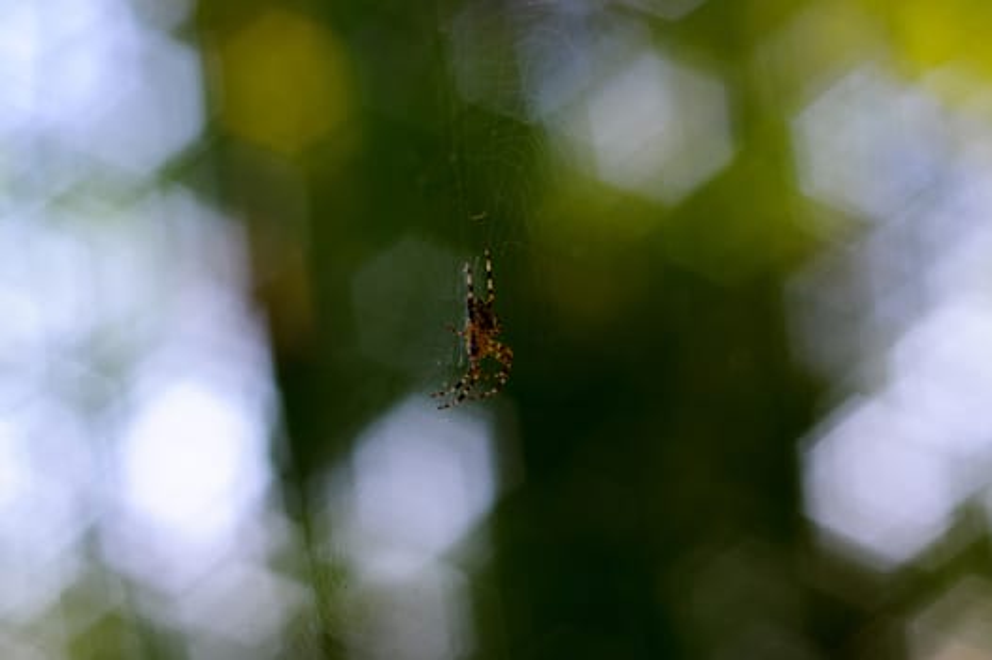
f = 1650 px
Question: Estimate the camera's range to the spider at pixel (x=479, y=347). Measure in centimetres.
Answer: The spider at pixel (x=479, y=347) lies at roughly 35.5 cm from the camera.

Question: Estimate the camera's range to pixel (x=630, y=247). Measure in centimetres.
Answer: Pixel (x=630, y=247) lies at roughly 32.1 cm from the camera.

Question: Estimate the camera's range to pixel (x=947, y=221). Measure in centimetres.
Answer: Pixel (x=947, y=221) lies at roughly 34.1 cm from the camera.

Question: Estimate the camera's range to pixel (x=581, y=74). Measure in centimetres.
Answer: Pixel (x=581, y=74) lies at roughly 35.0 cm from the camera.

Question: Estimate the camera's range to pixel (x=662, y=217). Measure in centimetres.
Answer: Pixel (x=662, y=217) lies at roughly 32.3 cm from the camera.

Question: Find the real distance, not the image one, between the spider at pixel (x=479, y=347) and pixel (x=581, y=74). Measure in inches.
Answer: The actual distance between the spider at pixel (x=479, y=347) and pixel (x=581, y=74) is close to 2.4 in.

